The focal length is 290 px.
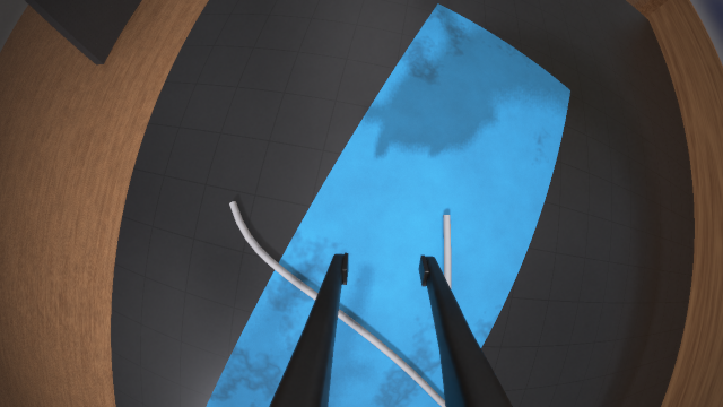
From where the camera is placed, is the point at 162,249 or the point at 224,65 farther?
the point at 224,65

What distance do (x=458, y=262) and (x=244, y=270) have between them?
0.625 ft

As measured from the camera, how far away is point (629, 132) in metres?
0.298

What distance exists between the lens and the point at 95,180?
3.372 ft

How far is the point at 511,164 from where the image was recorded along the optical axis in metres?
0.268

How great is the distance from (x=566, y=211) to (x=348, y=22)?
322mm

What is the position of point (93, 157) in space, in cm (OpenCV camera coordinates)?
(-139.9, -23.9, 104.1)

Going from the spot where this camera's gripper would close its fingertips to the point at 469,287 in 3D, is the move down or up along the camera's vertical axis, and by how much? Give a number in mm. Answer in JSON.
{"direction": "down", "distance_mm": 46}

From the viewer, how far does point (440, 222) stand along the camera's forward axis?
0.832 feet

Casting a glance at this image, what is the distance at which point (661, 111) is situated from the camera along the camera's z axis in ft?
1.052

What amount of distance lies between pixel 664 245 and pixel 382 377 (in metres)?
0.481

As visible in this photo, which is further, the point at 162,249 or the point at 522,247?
the point at 522,247

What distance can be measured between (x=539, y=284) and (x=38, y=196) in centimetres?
226.8

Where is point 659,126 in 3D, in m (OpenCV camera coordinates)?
(0.541, -0.141, 0.313)

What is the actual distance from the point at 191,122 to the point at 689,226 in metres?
0.809

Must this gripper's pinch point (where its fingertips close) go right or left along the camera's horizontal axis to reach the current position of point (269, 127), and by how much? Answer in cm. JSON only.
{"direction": "left", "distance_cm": 9.8}

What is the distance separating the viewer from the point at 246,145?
0.825ft

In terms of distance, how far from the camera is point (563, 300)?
0.254 m

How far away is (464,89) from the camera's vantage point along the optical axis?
0.904ft

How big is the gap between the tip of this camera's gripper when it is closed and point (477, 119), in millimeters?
196

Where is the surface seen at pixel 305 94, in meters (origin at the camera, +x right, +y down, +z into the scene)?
(-0.054, -0.105, 0.263)

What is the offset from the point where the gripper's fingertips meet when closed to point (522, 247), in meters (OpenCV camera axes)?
(0.148, 0.012, 0.101)

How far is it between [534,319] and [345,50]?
344mm

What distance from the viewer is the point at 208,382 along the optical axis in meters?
0.216
